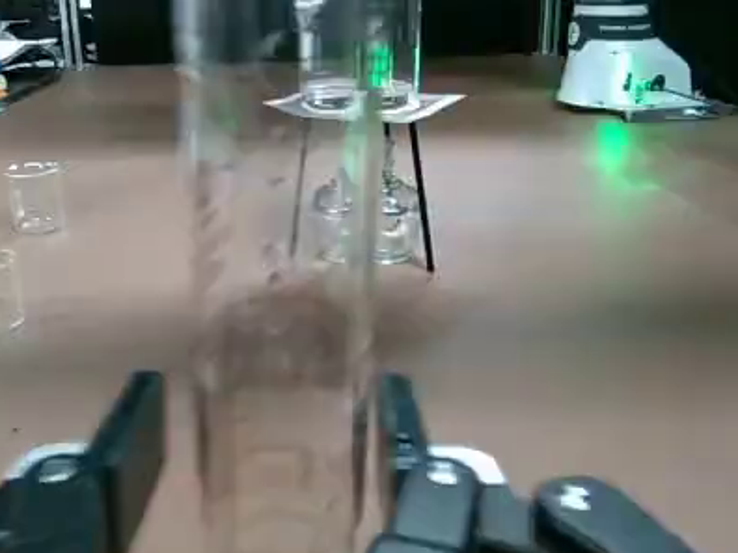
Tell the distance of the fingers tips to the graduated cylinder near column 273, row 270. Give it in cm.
About 5.0 cm.

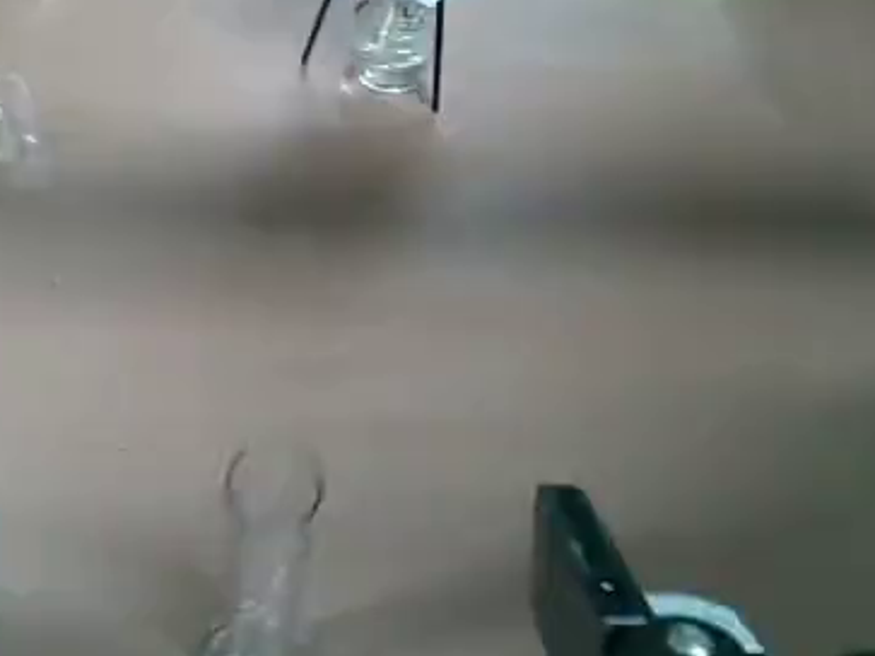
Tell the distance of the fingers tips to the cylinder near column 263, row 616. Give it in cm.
About 35.8 cm.

